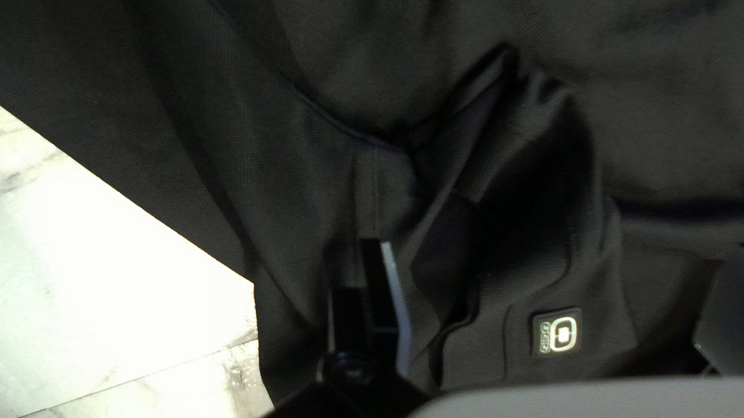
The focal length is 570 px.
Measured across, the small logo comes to 0.9 inches.
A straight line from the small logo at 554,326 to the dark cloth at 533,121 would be 3.8 inches long.
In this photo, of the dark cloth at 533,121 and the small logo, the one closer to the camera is the dark cloth.
